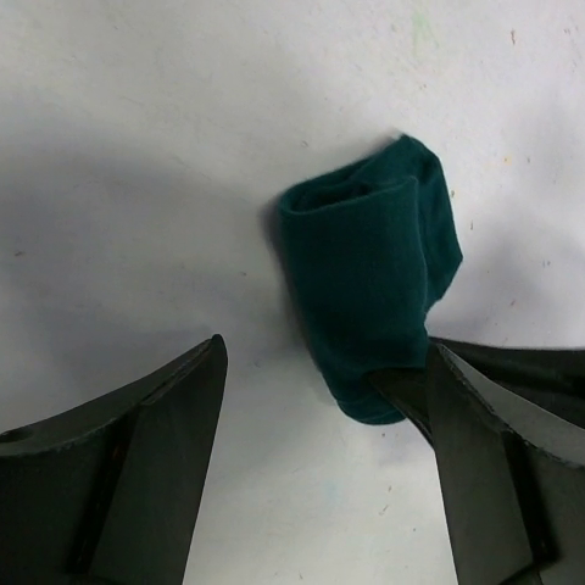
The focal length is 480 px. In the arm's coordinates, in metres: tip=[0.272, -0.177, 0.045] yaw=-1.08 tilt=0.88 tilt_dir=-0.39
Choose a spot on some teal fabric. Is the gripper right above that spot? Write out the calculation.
Teal fabric: at (368, 238)
Going straight down, the gripper lands at: (262, 317)
Gap right in the image ≈ 0.020 m
Gap up in the image ≈ 0.033 m
Image right, in the arm's axes = (cos(yaw), sin(yaw)) = (cos(-1.08), sin(-1.08)) = (0.471, -0.882)
Image up, in the arm's axes = (-sin(yaw), cos(yaw)) = (0.882, 0.471)
Move = gap right × image right + gap up × image up = 0.020 × (0.471, -0.882) + 0.033 × (0.882, 0.471) = (0.039, -0.002) m
New position = tip + move = (0.272, -0.177) + (0.039, -0.002) = (0.311, -0.179) m
Distance to move = √(0.039² + (-0.002)²) = 0.039 m
Lined up (within 0.02 m)? 0.039 ≥ 0.02, so no
